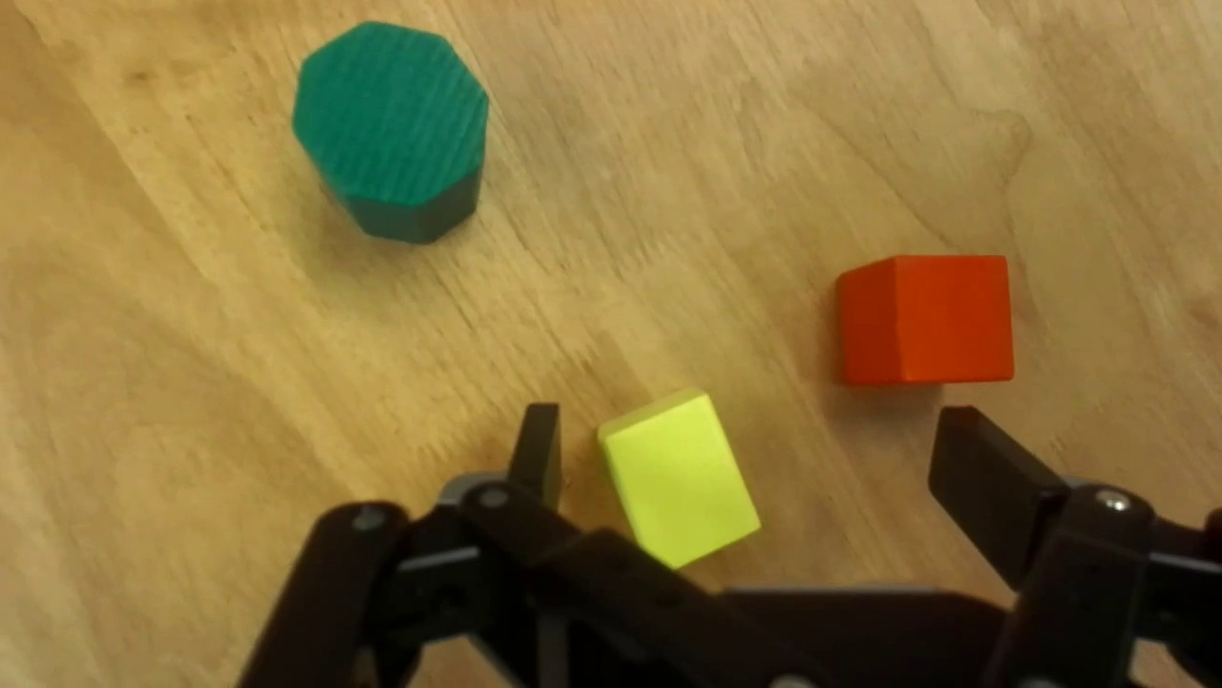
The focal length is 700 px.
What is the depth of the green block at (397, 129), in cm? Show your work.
True span ≈ 3.7 cm
Endpoints: (324, 181), (474, 76)
Span in pixels = √((474 - 324)² + (181 - 76)²) = 183 px
Depth = focal length · true span / span in pixels = 700 · 3.7 / 183 = 14.2 cm
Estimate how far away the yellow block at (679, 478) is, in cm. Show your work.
True span ≈ 2.8 cm
Endpoints: (620, 503), (734, 456)
Span in pixels = √((734 - 620)² + (503 - 456)²) = 123 px
Depth = focal length · true span / span in pixels = 700 · 2.8 / 123 = 15.9 cm
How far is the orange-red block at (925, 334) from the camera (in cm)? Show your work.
True span ≈ 3.2 cm
Endpoints: (923, 255), (927, 383)
Span in pixels = √((927 - 923)² + (383 - 255)²) = 128 px
Depth = focal length · true span / span in pixels = 700 · 3.2 / 128 = 17.5 cm
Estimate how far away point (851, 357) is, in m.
0.192
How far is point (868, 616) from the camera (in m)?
0.091
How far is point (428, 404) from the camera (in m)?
0.177
